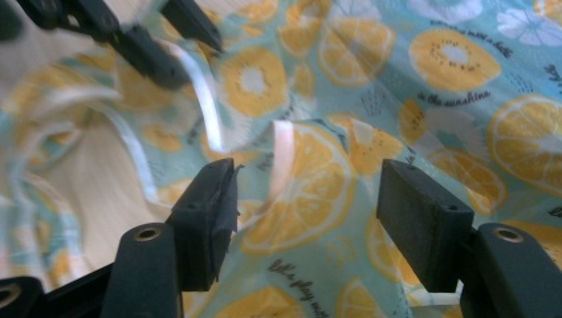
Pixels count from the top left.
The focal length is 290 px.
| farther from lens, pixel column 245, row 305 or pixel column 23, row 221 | pixel column 23, row 221 |
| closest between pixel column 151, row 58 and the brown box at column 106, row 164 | no brown box visible |
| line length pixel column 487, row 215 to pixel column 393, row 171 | 5 inches |
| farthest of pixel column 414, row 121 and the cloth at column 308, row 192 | pixel column 414, row 121 |
